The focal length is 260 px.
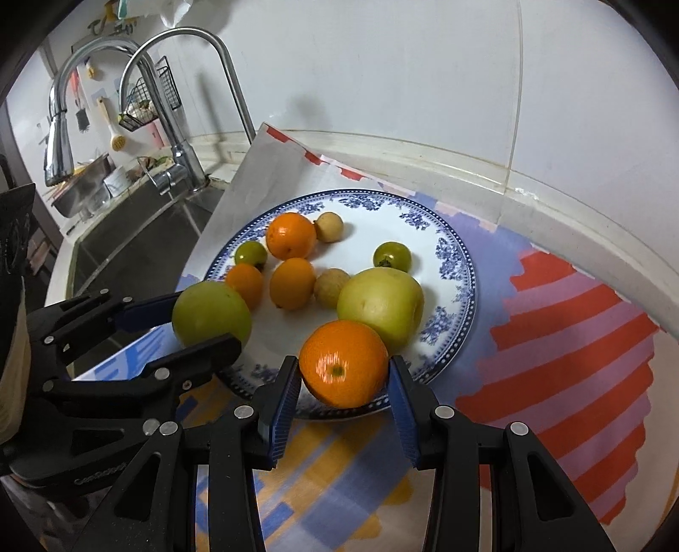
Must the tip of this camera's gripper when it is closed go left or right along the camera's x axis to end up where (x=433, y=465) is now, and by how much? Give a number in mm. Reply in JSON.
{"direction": "right", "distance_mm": 26}

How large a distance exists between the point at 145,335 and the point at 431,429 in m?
0.248

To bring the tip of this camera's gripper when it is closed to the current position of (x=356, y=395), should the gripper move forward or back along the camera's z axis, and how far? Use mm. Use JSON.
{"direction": "back", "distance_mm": 27}

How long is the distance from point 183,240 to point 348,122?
27.3cm

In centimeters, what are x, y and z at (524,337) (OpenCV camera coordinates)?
(12.3, 3.1, 14.5)

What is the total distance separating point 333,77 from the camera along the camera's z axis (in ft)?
0.670

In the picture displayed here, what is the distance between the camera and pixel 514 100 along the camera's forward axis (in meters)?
0.124

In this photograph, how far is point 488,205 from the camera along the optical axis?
196 mm

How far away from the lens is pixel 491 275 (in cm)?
17.8

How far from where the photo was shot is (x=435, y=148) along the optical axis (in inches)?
8.08

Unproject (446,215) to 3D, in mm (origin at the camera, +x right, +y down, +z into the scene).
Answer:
(93, -70, 217)

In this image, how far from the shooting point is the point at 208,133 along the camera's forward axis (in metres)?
0.437

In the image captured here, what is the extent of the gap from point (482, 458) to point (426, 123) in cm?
24.3

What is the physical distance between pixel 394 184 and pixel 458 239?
97 millimetres

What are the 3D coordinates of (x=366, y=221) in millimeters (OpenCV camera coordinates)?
(21, -64, 232)

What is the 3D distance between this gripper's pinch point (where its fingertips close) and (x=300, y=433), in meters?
0.051

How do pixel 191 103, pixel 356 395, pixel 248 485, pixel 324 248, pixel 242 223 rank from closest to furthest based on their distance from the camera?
1. pixel 248 485
2. pixel 356 395
3. pixel 324 248
4. pixel 242 223
5. pixel 191 103

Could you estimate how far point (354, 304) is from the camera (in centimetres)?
13.1

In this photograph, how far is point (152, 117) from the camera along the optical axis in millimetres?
382

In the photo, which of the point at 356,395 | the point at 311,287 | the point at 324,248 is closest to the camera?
the point at 356,395

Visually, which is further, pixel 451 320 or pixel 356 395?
pixel 451 320

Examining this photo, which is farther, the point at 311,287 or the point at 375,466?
the point at 311,287

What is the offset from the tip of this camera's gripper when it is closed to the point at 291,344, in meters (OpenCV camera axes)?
(-0.035, -0.002, 0.039)

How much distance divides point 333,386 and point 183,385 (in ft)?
0.216

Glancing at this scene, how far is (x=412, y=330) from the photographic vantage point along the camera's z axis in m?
0.135

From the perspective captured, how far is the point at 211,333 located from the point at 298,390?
57 millimetres

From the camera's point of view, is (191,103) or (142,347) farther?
(191,103)
